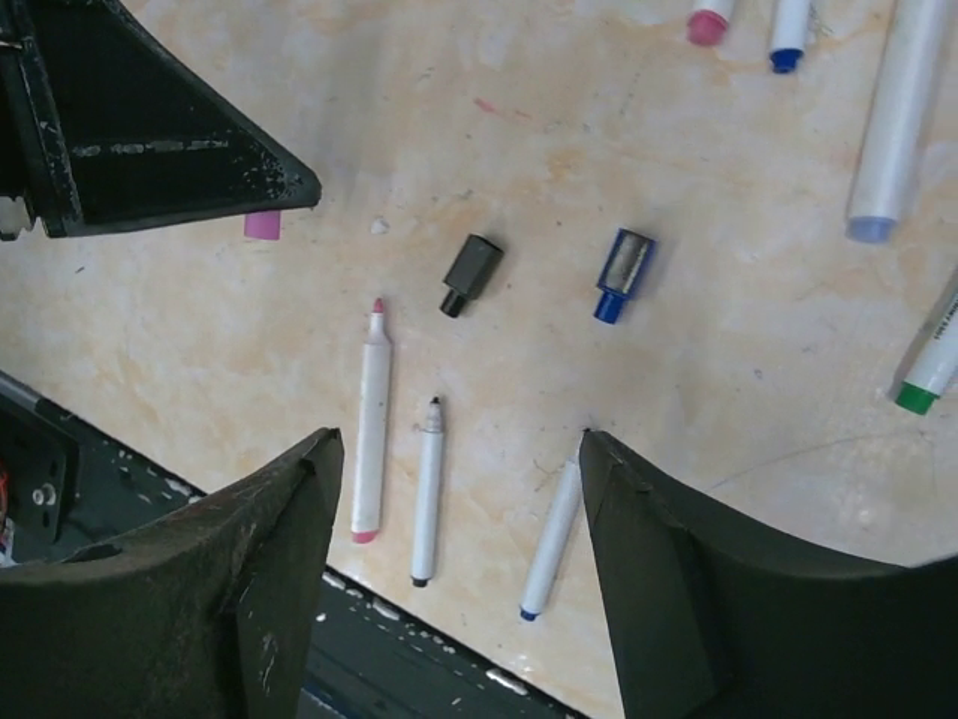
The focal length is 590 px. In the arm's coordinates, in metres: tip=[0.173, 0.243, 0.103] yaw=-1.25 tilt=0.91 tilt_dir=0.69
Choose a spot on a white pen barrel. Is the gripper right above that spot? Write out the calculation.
White pen barrel: pixel (919, 26)
Spot straight below the gripper: (562, 407)
Offset right in the image ≈ 0.109 m
Offset up in the image ≈ 0.119 m
Image right, in the arm's axes = (cos(yaw), sin(yaw)) = (cos(-1.25), sin(-1.25)) = (0.315, -0.949)
Image up, in the arm's axes = (-sin(yaw), cos(yaw)) = (0.949, 0.315)
Move = offset right × image right + offset up × image up = 0.109 × (0.315, -0.949) + 0.119 × (0.949, 0.315) = (0.147, -0.066) m
Target = tip + move = (0.173, 0.243) + (0.147, -0.066) = (0.320, 0.177) m
Length of the move = √(0.147² + (-0.066)²) = 0.161 m
Lined up (within 0.02 m)? 0.161 ≥ 0.02, so no
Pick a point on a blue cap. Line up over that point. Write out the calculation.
Blue cap: pixel (786, 59)
Spot straight below the gripper: (562, 407)
Offset right in the image ≈ 0.075 m
Offset up in the image ≈ 0.116 m
Image right, in the arm's axes = (cos(yaw), sin(yaw)) = (cos(-1.25), sin(-1.25)) = (0.315, -0.949)
Image up, in the arm's axes = (-sin(yaw), cos(yaw)) = (0.949, 0.315)
Move = offset right × image right + offset up × image up = 0.075 × (0.315, -0.949) + 0.116 × (0.949, 0.315) = (0.134, -0.035) m
Target = tip + move = (0.173, 0.243) + (0.134, -0.035) = (0.307, 0.208) m
Length of the move = √(0.134² + (-0.035)²) = 0.138 m
Already lined up (within 0.02 m)? 0.138 ≥ 0.02, so no
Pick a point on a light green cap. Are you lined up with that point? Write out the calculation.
Light green cap: pixel (916, 400)
Spot straight below the gripper: (562, 407)
Offset right in the image ≈ 0.115 m
Offset up in the image ≈ 0.009 m
Image right, in the arm's axes = (cos(yaw), sin(yaw)) = (cos(-1.25), sin(-1.25)) = (0.315, -0.949)
Image up, in the arm's axes = (-sin(yaw), cos(yaw)) = (0.949, 0.315)
Move = offset right × image right + offset up × image up = 0.115 × (0.315, -0.949) + 0.009 × (0.949, 0.315) = (0.045, -0.106) m
Target = tip + move = (0.173, 0.243) + (0.045, -0.106) = (0.218, 0.137) m
Length of the move = √(0.045² + (-0.106)²) = 0.115 m
Lined up (within 0.02 m)? 0.115 ≥ 0.02, so no
